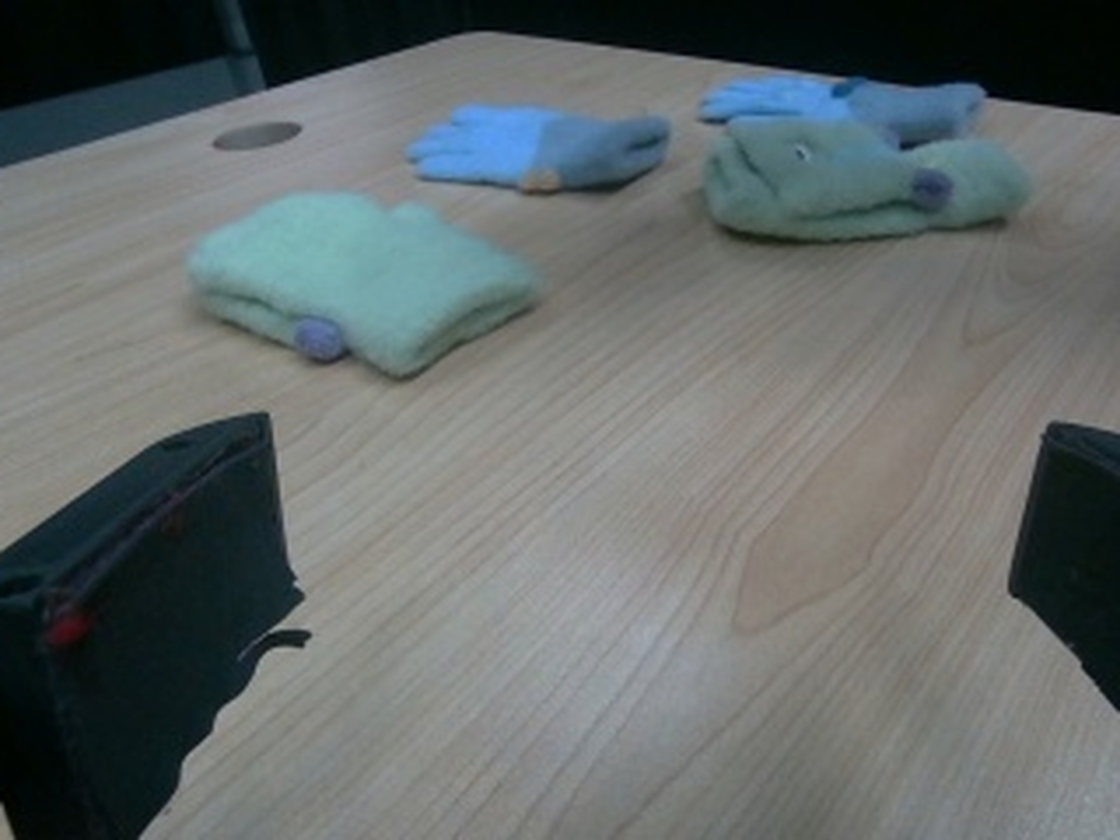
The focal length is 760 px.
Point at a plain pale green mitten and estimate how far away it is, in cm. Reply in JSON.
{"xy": [351, 271], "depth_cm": 24.7}
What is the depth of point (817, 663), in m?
0.14
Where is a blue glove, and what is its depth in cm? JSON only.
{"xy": [537, 148], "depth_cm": 35.1}
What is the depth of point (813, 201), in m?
0.27
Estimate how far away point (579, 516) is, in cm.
17.9
